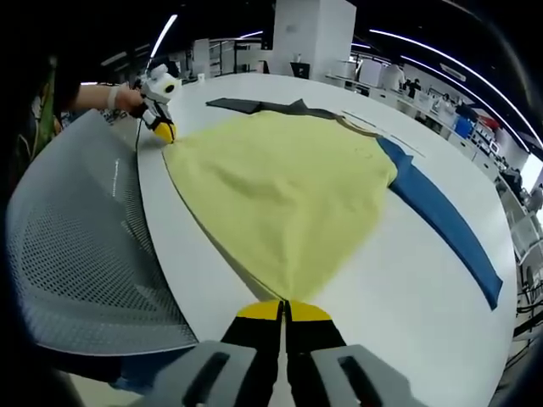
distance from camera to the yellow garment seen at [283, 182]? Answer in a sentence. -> The yellow garment seen at [283, 182] sits 22.7 cm from the camera.
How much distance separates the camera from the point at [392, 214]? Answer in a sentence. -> From where the picture was taken, the point at [392, 214] is about 20.1 cm away.
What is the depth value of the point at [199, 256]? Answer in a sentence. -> Looking through the camera, the point at [199, 256] is about 16.0 cm away.
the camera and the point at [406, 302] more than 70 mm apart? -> Yep.
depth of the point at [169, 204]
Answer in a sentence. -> The point at [169, 204] appears at a camera distance of 20.1 cm.
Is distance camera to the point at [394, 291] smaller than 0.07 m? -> Nope.
